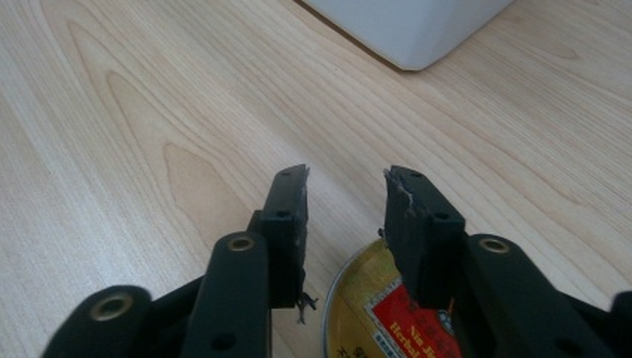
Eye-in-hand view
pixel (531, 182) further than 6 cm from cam yes
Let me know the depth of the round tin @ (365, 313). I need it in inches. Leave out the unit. 4.0
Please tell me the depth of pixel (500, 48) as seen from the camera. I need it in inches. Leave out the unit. 7.8
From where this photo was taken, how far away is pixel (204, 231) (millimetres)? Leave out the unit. 135
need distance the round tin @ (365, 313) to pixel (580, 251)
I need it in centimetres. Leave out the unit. 10.8
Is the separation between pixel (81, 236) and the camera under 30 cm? yes
